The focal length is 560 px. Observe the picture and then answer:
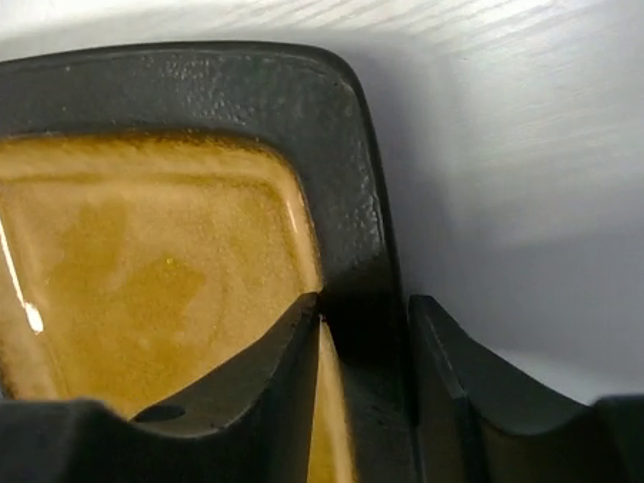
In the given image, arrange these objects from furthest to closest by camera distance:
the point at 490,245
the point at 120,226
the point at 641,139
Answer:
the point at 120,226
the point at 490,245
the point at 641,139

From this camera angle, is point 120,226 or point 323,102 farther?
point 120,226

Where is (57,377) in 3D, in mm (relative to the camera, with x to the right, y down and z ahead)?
(-91, 47, 204)

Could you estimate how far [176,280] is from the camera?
0.17 metres

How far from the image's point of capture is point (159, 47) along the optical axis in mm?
134

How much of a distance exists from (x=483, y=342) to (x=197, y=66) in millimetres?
97

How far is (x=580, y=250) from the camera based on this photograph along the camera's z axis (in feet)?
0.40

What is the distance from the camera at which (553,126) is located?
115mm

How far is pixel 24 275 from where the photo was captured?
193 millimetres

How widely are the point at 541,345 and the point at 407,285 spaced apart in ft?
0.12

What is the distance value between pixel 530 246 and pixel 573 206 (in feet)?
0.04

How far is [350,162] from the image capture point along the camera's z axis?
0.401 ft

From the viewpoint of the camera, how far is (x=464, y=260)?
13.7 centimetres

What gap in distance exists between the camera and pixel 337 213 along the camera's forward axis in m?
0.13

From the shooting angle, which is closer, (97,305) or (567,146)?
(567,146)

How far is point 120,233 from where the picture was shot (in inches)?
6.66

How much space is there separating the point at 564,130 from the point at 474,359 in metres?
0.05

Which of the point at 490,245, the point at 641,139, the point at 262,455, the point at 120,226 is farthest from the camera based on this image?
the point at 120,226

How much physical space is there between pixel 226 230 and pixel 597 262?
0.09m

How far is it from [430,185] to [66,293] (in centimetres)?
12.5

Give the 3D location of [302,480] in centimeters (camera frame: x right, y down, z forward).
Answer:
(-0.4, 4.5, 10.8)

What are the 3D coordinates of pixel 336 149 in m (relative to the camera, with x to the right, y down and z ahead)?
(0.003, -0.020, 0.123)

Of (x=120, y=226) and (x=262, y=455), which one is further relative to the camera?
(x=120, y=226)
